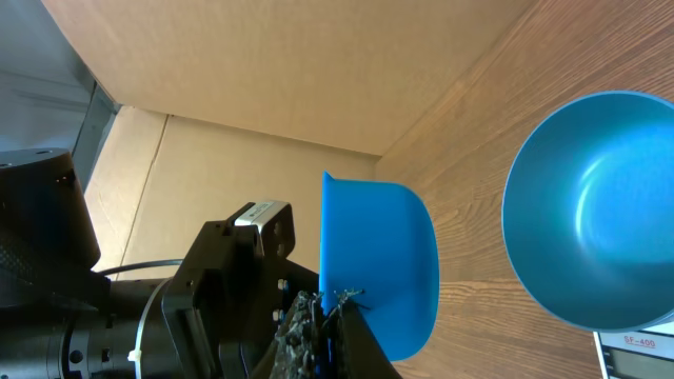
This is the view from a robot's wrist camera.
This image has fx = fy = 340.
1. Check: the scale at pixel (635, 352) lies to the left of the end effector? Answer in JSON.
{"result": false}
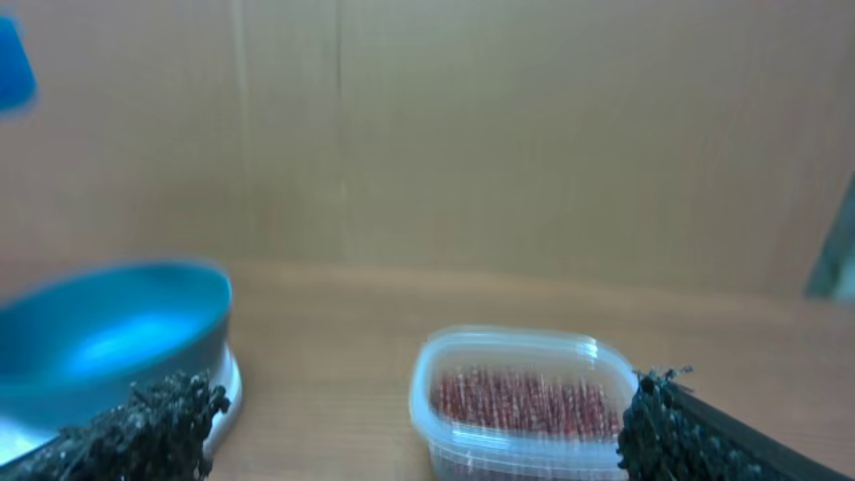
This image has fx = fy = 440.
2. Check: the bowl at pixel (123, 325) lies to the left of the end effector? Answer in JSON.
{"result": true}
